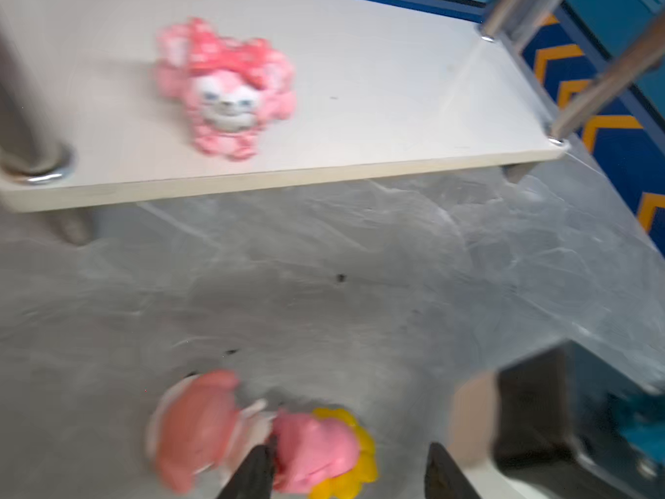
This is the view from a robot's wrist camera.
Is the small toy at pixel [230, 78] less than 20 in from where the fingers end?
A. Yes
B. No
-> A
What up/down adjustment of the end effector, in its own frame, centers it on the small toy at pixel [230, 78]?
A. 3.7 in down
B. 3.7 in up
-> B
